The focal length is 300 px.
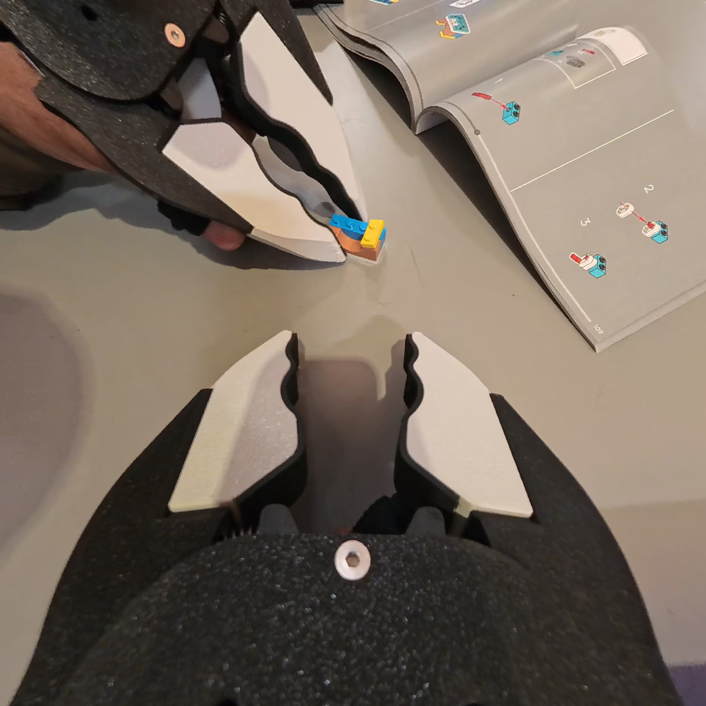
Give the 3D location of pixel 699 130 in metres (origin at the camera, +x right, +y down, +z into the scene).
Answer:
(0.222, -0.143, 0.190)

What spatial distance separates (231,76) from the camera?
125mm

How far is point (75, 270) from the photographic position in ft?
0.604

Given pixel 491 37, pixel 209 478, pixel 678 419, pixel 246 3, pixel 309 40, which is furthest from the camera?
pixel 309 40

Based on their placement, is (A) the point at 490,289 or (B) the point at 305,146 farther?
(A) the point at 490,289

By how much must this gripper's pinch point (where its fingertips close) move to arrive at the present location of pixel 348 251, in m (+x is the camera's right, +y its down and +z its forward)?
(-0.003, -0.051, 0.029)

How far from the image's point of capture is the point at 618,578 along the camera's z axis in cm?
5.2

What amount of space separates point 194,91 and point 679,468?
0.875 feet

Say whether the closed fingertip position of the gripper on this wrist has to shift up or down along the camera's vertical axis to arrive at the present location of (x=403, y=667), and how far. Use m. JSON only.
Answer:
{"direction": "down", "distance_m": 0.050}

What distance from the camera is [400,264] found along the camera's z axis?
17.4 cm

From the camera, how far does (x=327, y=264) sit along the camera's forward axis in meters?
0.177

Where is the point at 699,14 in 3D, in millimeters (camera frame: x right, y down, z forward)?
(258, -252, 220)

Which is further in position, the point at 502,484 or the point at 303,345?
the point at 303,345

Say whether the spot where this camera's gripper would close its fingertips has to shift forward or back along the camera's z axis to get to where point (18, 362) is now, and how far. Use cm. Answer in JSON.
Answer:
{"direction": "forward", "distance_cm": 2.3}

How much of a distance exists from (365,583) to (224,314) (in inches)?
6.16

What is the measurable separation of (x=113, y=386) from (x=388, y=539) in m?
0.175

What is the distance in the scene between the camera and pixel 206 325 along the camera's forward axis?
0.169m

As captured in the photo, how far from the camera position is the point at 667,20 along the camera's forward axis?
0.723 feet

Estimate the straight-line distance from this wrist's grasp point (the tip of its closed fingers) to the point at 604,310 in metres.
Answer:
0.134

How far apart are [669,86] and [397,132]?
0.157m

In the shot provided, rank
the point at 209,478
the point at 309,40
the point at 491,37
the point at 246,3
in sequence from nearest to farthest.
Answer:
the point at 209,478 → the point at 246,3 → the point at 491,37 → the point at 309,40

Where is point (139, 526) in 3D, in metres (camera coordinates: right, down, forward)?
(-0.041, 0.034, 0.057)

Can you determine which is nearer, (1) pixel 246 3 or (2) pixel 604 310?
(1) pixel 246 3

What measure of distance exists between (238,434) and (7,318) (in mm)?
206

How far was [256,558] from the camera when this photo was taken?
0.163 feet

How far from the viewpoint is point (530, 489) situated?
0.216 ft
